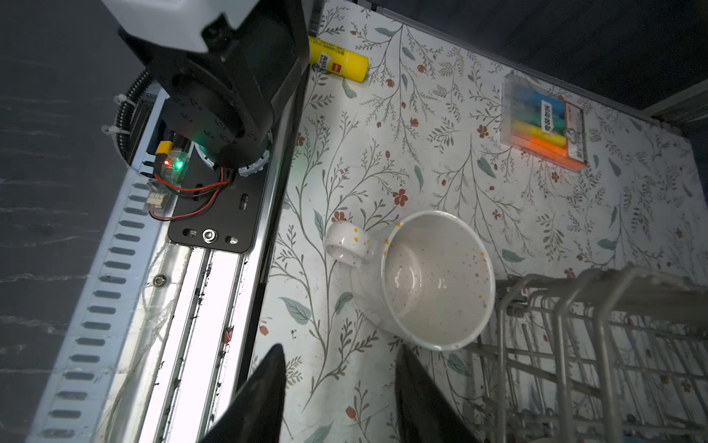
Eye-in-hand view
Straight-line range from the fingertips to the speckled white handled ceramic mug: 18.5 centimeters.
